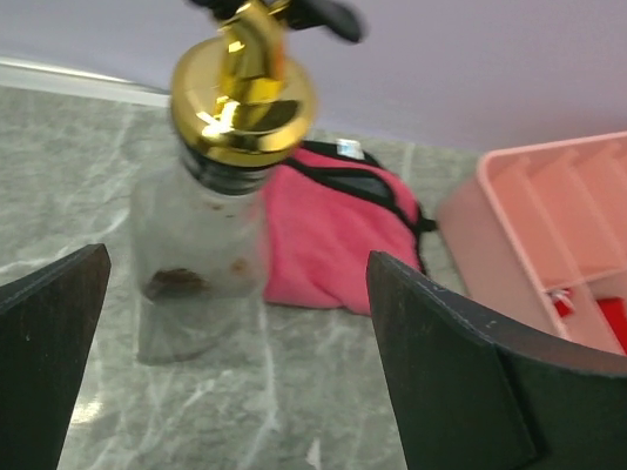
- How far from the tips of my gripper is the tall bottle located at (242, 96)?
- ~63 mm
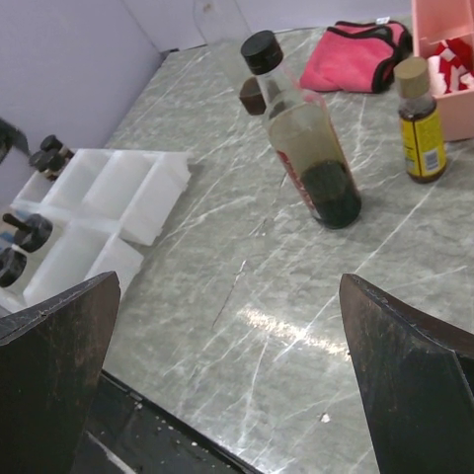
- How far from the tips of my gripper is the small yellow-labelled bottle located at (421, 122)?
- ~334 mm
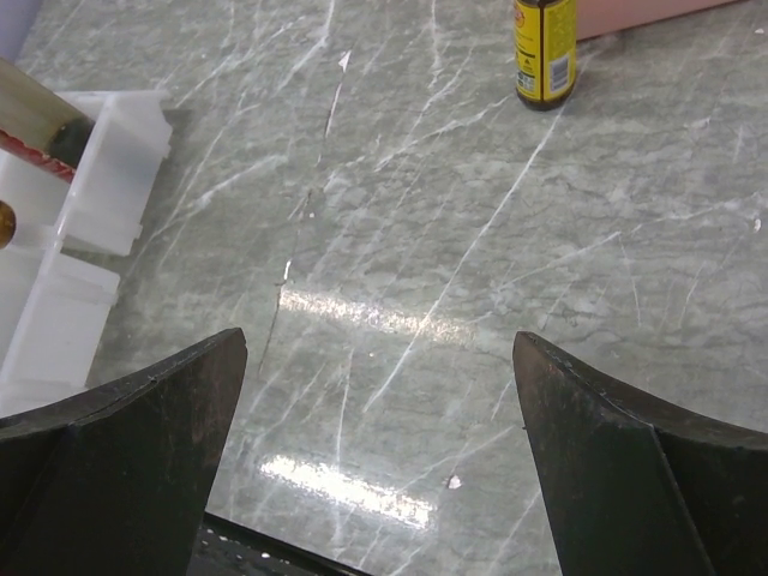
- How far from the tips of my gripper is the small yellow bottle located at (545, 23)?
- ~256 mm
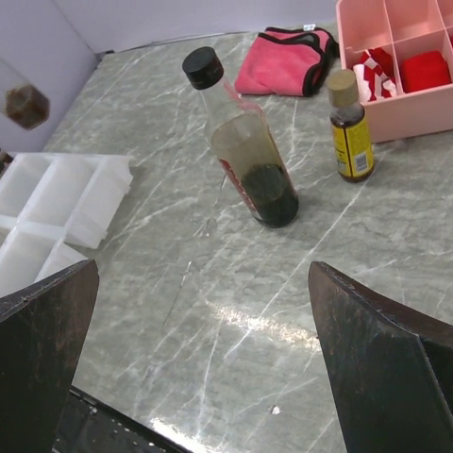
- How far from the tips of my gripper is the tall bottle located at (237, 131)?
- ~237 mm
